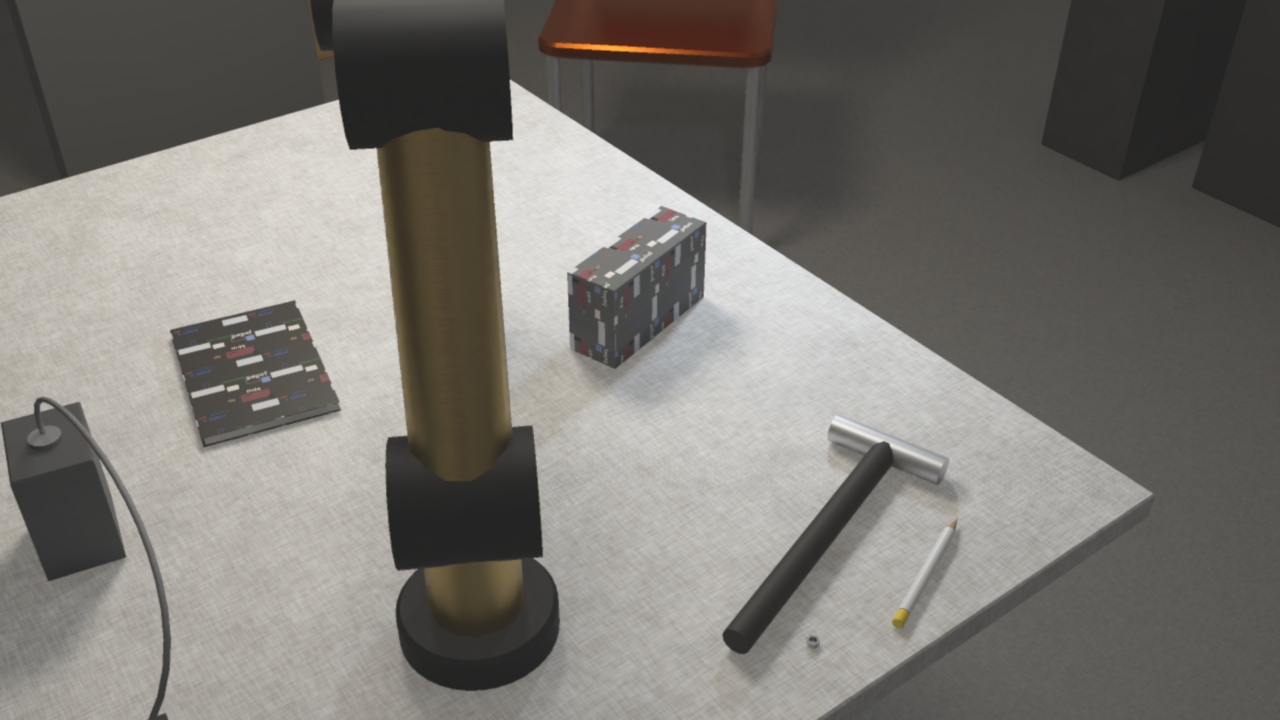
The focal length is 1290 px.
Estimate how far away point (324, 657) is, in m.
1.01
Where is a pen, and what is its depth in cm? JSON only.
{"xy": [924, 576], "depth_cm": 106.3}
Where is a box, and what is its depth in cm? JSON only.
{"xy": [636, 286], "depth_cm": 127.8}
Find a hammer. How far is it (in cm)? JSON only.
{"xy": [831, 520], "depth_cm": 109.5}
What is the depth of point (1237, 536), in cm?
200.6
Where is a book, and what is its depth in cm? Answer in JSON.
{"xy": [252, 373], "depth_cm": 128.0}
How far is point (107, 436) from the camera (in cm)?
122.0
